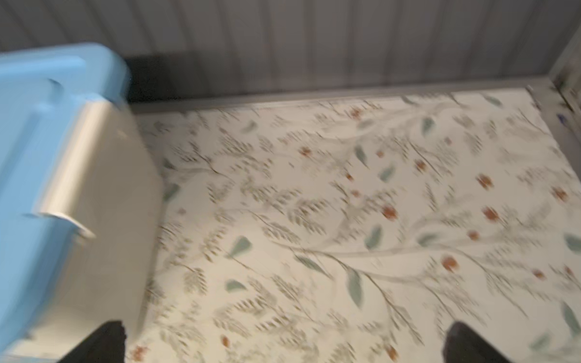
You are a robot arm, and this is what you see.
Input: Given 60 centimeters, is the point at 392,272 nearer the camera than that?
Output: yes
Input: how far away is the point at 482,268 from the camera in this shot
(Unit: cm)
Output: I'd estimate 33.0 centimeters.
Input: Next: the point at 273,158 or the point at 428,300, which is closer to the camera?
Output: The point at 428,300 sits closer.
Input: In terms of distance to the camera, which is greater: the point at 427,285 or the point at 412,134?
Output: Looks like the point at 412,134.
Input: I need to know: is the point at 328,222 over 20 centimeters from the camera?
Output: yes
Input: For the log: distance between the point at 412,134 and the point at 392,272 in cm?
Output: I'd say 17.6 centimeters.
